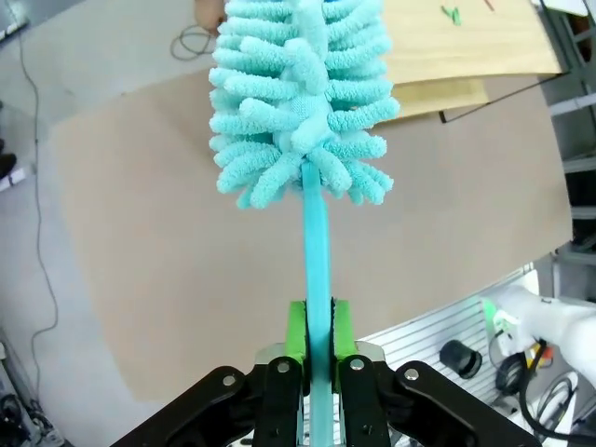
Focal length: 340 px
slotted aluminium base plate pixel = (438,336)
